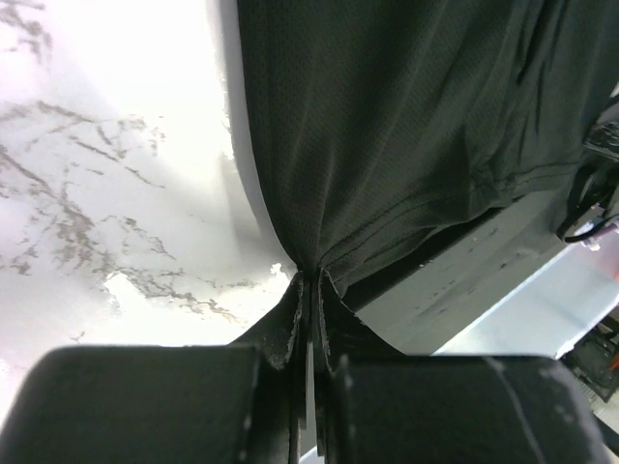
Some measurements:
(1) depth of the surface at 402,37
In millimeters, please.
Solution: 122 millimeters
(2) Can you tell if the surface at 238,326 is more than 70 millimeters away from the camera? Return a boolean.
Solution: true
(3) Is the surface at 192,128 nearer the camera than the surface at 556,89, or is it the reverse?
Solution: the surface at 192,128
(4) Is the gap between the camera and the surface at 240,42 smaller than 70 millimeters? Return a boolean.
Solution: false
(5) What depth does the camera see the surface at 382,127 at in millimeters?
Solution: 135 millimeters
